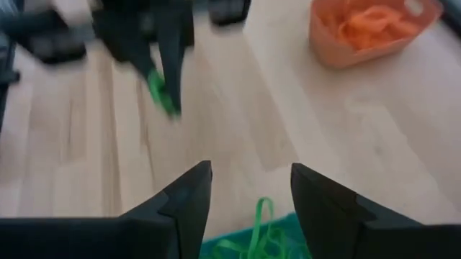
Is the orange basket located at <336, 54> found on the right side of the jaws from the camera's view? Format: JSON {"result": true}
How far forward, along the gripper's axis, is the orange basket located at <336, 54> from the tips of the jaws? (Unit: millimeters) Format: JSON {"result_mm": 239}
